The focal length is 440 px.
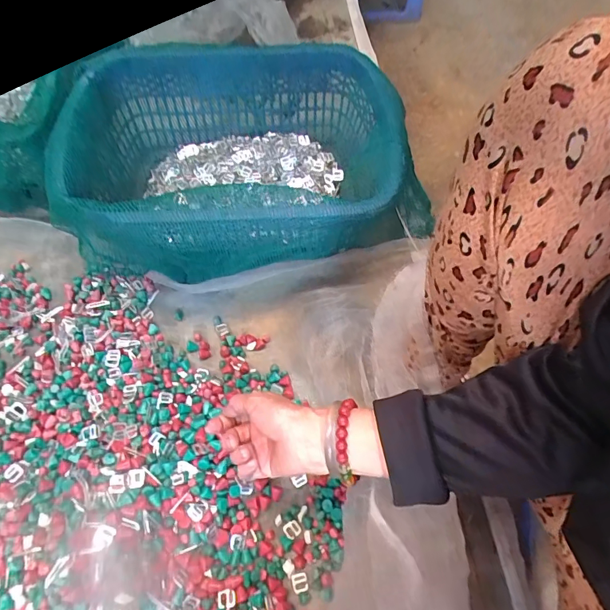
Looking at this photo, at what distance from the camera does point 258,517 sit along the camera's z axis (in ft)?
1.712

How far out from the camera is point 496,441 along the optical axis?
304 millimetres

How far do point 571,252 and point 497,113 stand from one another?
0.090 metres

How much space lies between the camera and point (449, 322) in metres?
0.379

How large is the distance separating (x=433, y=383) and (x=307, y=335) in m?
0.186

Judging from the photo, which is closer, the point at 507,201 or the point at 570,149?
the point at 570,149

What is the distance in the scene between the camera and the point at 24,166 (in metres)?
0.653

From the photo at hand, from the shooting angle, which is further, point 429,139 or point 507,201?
point 429,139

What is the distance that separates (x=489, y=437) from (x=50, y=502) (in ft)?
1.560

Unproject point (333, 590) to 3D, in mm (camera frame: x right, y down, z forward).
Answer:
(32, 321, 493)

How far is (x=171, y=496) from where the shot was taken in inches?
19.77

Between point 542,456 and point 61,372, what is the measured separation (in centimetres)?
56.4

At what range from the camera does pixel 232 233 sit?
54.6 cm

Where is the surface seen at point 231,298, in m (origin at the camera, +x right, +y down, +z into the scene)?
(-0.110, -0.009, 0.652)

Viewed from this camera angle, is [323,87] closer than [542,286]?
No

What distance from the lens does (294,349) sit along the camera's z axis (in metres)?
0.594

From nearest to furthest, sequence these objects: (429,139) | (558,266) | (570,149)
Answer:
(570,149), (558,266), (429,139)

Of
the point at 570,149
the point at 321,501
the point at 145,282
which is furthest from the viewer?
the point at 145,282

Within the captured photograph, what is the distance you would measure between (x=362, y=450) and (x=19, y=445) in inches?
17.30

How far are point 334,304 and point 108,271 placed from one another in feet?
1.136

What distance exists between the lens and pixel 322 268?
0.655m

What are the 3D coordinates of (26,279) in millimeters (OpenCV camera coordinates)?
(-416, -38, 652)

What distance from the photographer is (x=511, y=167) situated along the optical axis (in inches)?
9.89
